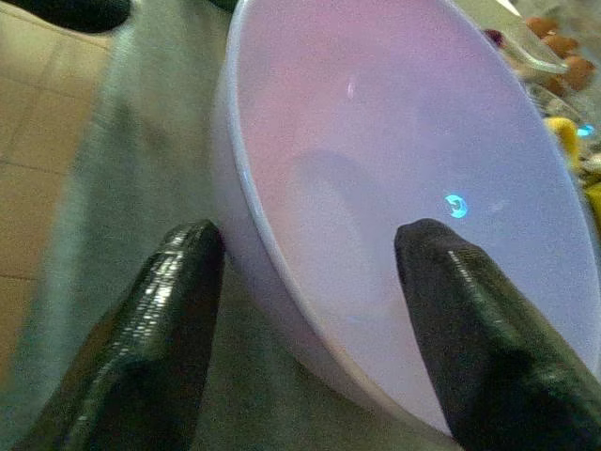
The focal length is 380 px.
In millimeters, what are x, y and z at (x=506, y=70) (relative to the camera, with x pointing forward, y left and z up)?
(171, -93, 68)

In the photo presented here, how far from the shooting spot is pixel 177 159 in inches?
5.88

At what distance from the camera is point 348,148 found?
0.17 meters

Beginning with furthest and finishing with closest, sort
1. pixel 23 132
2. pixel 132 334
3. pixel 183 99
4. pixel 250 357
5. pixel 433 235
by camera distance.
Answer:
pixel 23 132 → pixel 183 99 → pixel 250 357 → pixel 433 235 → pixel 132 334

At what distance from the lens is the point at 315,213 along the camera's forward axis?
14.8cm

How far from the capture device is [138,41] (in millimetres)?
178

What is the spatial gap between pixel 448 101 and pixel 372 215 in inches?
2.60

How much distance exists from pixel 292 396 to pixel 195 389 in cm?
5.2

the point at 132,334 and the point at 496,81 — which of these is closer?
the point at 132,334

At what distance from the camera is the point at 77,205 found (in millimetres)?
122

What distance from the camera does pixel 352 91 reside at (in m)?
0.16

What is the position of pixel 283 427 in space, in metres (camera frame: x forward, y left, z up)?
(0.111, 0.005, -0.060)

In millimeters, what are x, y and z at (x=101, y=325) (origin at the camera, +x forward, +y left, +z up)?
(61, 32, -17)

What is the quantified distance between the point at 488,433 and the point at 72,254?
114 mm

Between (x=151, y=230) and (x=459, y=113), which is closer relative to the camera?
(x=151, y=230)

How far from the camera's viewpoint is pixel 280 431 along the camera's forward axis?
0.360 feet

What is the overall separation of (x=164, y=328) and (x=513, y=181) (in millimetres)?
171

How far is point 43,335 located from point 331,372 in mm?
75

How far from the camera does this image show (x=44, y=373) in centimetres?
9.4

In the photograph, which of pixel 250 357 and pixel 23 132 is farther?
pixel 23 132

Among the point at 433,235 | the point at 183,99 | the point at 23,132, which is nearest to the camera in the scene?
the point at 433,235

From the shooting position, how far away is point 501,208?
0.576ft

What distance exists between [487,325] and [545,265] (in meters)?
0.12
